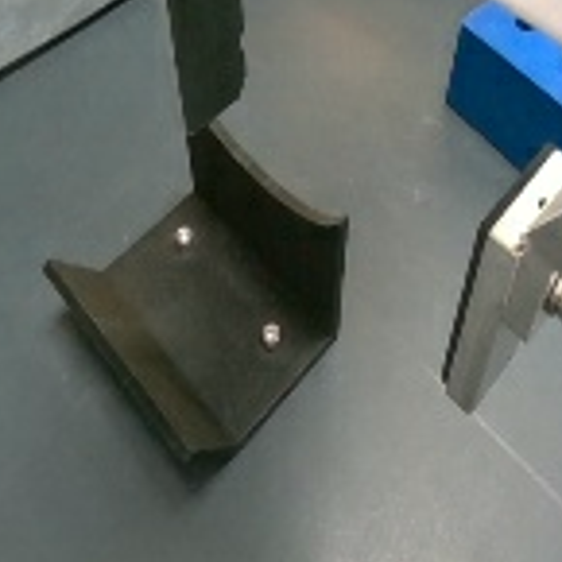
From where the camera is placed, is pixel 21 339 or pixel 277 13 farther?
pixel 277 13

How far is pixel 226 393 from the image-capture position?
0.32m

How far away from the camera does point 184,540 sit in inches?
11.40

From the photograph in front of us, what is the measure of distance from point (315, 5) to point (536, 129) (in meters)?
0.20

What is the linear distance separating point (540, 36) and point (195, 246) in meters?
0.24

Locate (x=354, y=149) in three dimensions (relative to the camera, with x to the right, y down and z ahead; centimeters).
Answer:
(5.0, -6.7, 41.6)

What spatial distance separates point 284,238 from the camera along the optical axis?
1.069 ft

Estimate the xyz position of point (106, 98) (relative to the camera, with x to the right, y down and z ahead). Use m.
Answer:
(-0.125, -0.097, 0.443)

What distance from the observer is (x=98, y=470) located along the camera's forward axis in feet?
1.01

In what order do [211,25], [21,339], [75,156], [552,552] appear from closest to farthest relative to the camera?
[211,25]
[552,552]
[21,339]
[75,156]

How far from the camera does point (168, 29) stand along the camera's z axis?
0.14 m

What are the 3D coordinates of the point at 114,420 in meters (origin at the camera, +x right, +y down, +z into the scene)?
(-0.088, 0.056, 0.321)

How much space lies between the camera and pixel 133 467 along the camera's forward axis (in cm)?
30.8

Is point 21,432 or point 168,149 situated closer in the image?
point 21,432

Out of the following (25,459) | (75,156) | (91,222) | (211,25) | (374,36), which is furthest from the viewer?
(374,36)

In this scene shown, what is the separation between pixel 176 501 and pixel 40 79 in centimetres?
27.8

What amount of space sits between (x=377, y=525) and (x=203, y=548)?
86 mm

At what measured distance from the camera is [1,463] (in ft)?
1.02

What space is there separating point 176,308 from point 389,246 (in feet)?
0.44

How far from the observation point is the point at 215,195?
0.37 m

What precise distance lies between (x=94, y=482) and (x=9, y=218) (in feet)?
0.51

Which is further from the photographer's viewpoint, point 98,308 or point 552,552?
point 98,308

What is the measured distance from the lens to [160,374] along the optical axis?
1.016 ft
